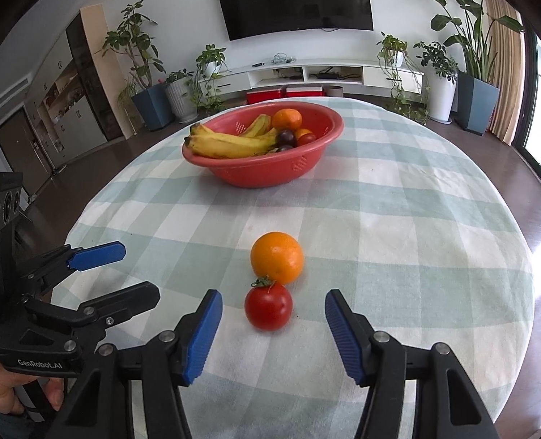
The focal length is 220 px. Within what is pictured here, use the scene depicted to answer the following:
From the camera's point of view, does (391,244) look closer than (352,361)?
No

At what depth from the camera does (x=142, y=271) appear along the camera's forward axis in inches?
7.63

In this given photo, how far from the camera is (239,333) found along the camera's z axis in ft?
0.459

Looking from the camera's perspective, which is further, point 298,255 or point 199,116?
point 199,116

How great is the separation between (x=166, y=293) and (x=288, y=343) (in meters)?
0.113

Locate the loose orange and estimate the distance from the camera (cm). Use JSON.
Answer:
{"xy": [276, 257], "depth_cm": 14.5}

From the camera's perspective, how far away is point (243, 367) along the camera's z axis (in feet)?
0.401

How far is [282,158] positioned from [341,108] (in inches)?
12.60

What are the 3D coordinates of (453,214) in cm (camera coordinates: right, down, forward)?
(19.3, -1.0, 17.6)

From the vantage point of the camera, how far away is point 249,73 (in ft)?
5.524

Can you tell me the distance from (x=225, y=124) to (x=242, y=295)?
25.5cm

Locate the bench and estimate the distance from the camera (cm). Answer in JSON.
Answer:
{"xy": [434, 210], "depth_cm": 18.3}

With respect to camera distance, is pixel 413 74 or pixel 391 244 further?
pixel 413 74

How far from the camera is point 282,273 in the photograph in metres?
0.144

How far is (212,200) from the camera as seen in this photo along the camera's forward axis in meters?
0.250

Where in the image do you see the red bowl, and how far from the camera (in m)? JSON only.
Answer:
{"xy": [300, 163], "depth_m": 0.216}

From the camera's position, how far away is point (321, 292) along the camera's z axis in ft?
0.501

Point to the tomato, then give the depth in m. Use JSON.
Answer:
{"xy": [268, 305], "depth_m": 0.127}

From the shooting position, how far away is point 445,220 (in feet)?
0.562

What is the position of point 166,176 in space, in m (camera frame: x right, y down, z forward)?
(-0.161, -0.069, 0.315)

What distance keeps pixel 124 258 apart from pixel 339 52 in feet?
7.454
